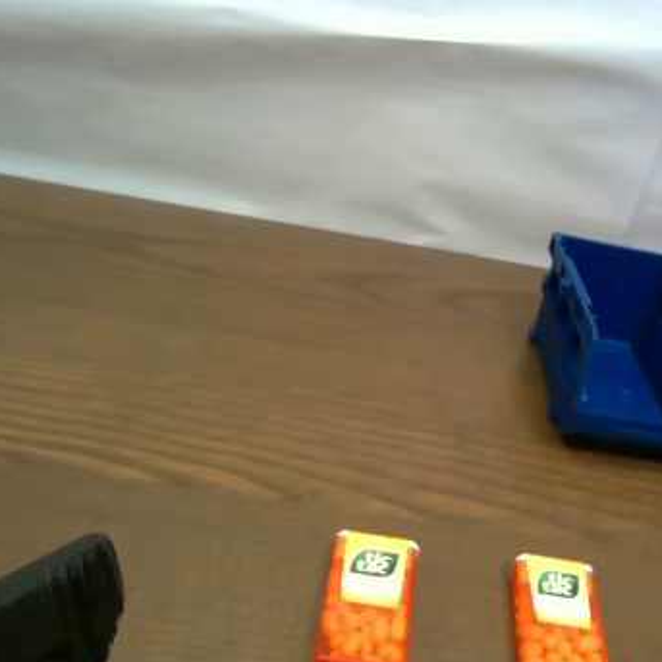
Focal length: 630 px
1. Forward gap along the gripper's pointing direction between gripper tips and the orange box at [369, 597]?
About 0.119 metres
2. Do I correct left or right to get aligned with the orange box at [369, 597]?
Left
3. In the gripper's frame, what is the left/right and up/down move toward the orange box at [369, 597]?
0.025 metres left / 0.140 metres down
